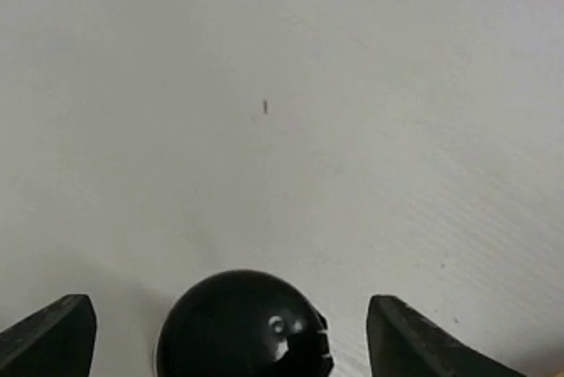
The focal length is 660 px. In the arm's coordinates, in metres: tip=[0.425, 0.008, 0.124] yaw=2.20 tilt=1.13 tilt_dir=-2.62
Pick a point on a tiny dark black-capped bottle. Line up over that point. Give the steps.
Tiny dark black-capped bottle: pixel (245, 364)
Going straight down, the gripper lands at: (225, 313)
Gap right in the image: about 0.005 m
Gap up in the image: about -0.012 m
Image right, in the arm's axes = (cos(yaw), sin(yaw)) = (cos(2.20), sin(2.20)) = (-0.589, 0.808)
Image up, in the arm's axes = (-sin(yaw), cos(yaw)) = (-0.808, -0.589)
Move = gap right * image right + gap up * image up = 0.005 * (-0.589, 0.808) + (-0.012) * (-0.808, -0.589) = (0.007, 0.011) m
New position = tip + move = (0.425, 0.008) + (0.007, 0.011) = (0.432, 0.019) m
Length of the move = sqrt(0.007^2 + 0.011^2) = 0.013 m
Already lined up (within 0.02 m)? 0.013 < 0.02, so yes
